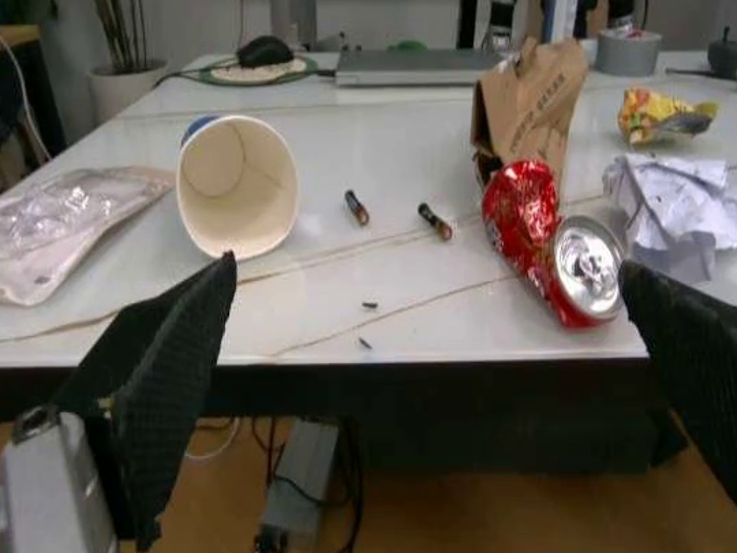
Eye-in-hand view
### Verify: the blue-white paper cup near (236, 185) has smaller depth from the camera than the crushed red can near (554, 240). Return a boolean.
False

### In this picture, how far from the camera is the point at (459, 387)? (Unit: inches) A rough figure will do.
The depth of the point at (459, 387) is 11 inches.

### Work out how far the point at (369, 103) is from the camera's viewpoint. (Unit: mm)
The camera is separated from the point at (369, 103) by 651 millimetres.

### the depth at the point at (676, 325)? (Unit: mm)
The point at (676, 325) sits 97 millimetres from the camera.

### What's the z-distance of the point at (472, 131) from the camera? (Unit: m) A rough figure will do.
The point at (472, 131) appears at a camera distance of 0.39 metres.

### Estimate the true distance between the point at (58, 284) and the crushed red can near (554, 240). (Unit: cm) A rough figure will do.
Straight-line distance, the point at (58, 284) to the crushed red can near (554, 240): 35 centimetres.

